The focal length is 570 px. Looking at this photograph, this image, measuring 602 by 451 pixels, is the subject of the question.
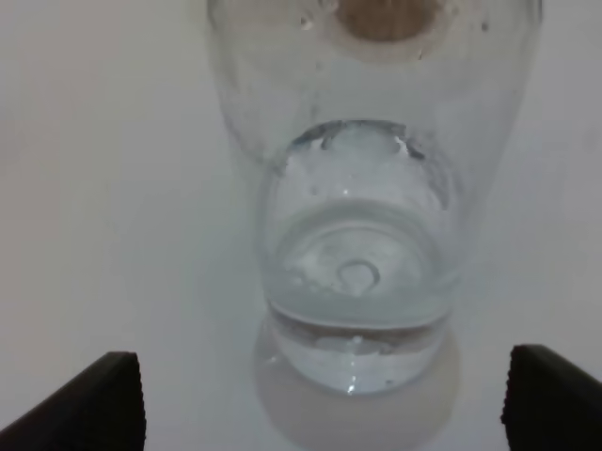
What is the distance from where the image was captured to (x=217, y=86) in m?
0.247
